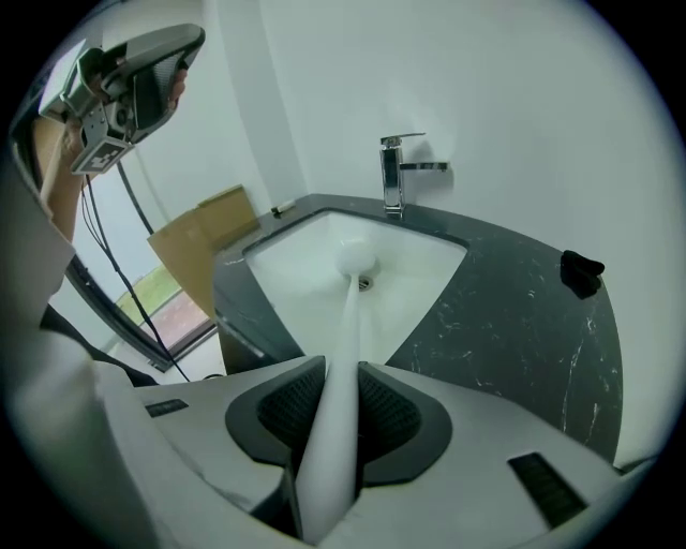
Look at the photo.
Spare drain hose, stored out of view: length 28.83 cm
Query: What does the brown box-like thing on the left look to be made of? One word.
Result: Cardboard
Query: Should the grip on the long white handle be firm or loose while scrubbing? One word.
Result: Firm
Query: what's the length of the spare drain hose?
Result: 28.83 cm
Query: Guess how far the spot at pixel [447, 350] is from the lens. A rough figure will do.
Result: 13 cm from the camera.
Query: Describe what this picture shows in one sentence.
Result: A handheld gripper holds a white brush-like tool by its handle over a white sink set in a dark counter, with a second gripper held up at the left.
